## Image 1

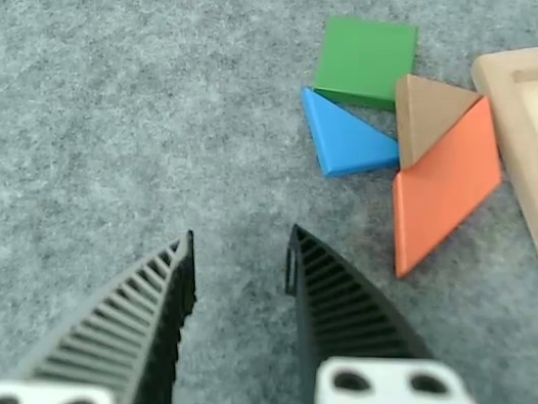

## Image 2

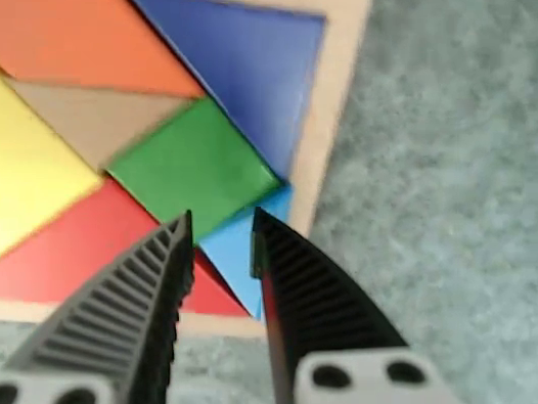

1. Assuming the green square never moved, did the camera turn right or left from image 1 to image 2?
right
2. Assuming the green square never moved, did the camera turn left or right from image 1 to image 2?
right
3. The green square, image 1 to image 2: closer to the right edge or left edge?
left edge
